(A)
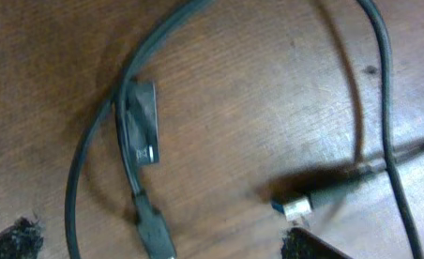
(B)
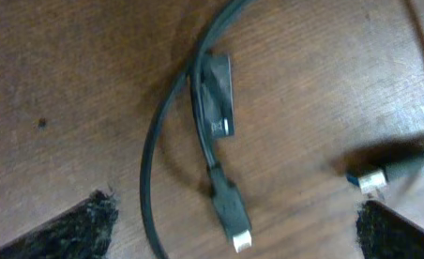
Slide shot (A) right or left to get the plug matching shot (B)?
right

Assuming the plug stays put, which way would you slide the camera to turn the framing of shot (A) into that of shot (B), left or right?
left

